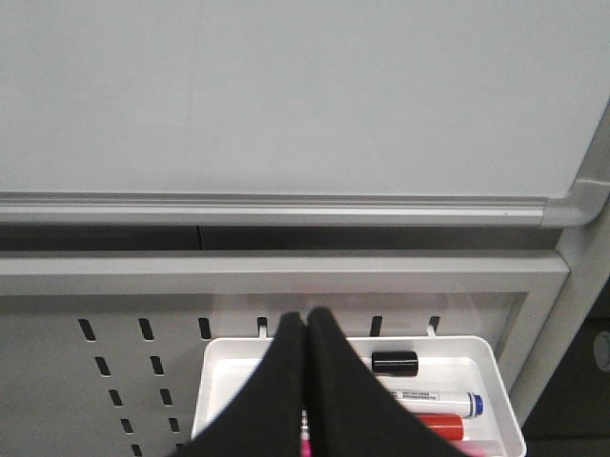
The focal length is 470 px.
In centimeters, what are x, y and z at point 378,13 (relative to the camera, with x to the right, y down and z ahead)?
(3.0, -8.7, 19.9)

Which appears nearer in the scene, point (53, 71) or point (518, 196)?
point (53, 71)

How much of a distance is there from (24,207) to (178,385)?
7.30 inches

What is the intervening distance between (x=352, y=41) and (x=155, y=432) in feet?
1.19

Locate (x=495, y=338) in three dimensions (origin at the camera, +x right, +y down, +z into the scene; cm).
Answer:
(13.6, 8.8, 34.4)

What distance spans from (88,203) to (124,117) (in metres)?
0.06

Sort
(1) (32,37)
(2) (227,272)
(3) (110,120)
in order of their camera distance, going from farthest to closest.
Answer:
1. (2) (227,272)
2. (3) (110,120)
3. (1) (32,37)

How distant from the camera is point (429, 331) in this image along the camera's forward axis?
0.34 m

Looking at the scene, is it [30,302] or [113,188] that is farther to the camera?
[30,302]

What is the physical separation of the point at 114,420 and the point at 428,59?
1.211 feet

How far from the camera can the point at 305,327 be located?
0.10 meters

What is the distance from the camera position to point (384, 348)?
1.114 feet

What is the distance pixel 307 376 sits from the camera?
0.09m

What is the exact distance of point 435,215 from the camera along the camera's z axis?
0.26 metres

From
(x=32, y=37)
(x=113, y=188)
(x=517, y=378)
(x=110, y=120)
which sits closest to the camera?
(x=32, y=37)

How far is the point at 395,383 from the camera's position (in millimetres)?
320

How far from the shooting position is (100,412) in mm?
384

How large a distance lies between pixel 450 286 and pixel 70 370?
28.1 cm

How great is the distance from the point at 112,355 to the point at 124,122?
19.4 centimetres

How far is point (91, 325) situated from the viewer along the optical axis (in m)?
0.32

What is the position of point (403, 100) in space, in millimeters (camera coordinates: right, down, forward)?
(45, -56, 222)

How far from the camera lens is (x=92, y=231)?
0.879ft
